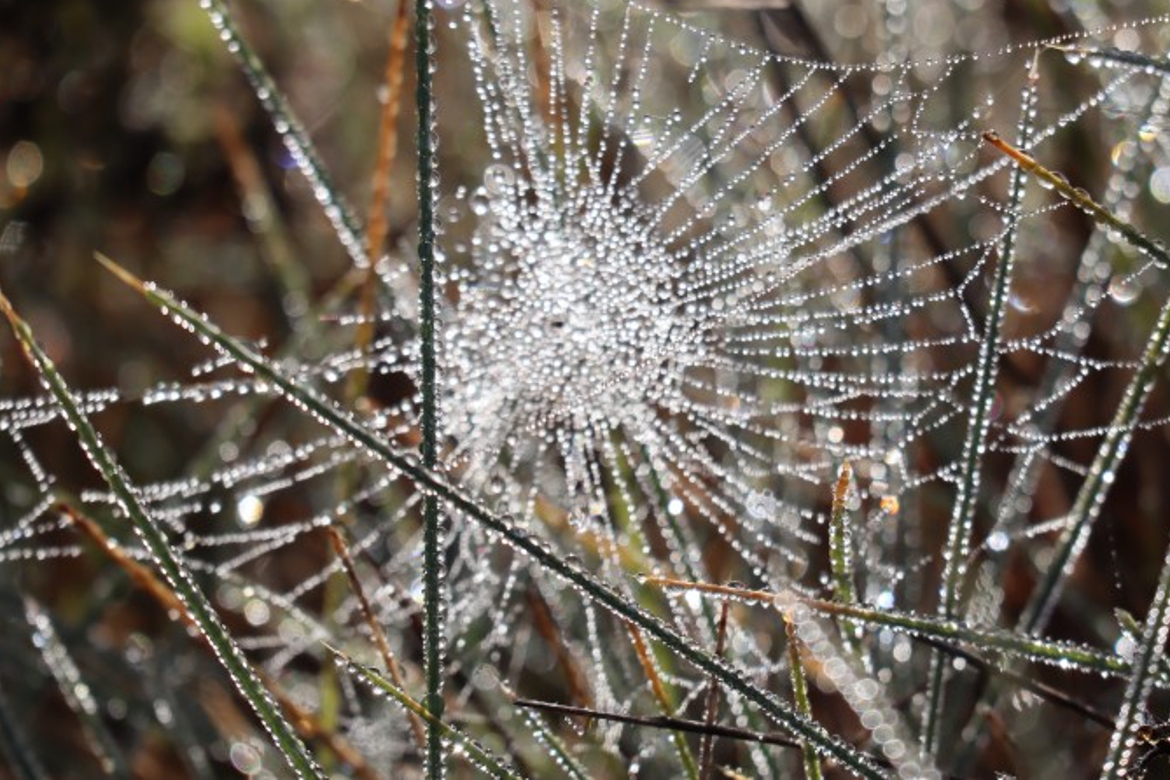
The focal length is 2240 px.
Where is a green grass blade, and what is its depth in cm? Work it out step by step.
Position in the image: (978, 432)
Edges: (926, 747), (1036, 55)
Apparent size = sqrt((1036 - 926)^2 + (747 - 55)^2) = 701 px
True size: about 7.0 cm
Depth = focal length * true size / apparent size = 2240 * 7.0 / 701 = 22.4 cm
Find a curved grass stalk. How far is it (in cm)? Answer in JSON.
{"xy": [1149, 355], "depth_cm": 22.4}
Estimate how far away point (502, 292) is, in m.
0.297
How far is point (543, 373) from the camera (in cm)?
29.5
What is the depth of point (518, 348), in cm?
29.5
